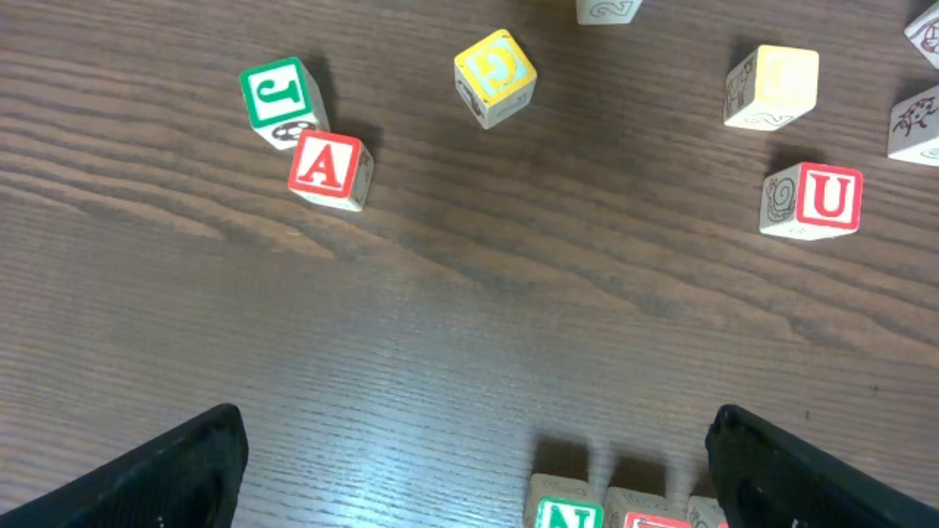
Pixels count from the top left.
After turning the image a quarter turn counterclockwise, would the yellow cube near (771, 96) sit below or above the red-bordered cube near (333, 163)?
above

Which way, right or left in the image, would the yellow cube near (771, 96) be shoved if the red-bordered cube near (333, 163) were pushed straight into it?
right

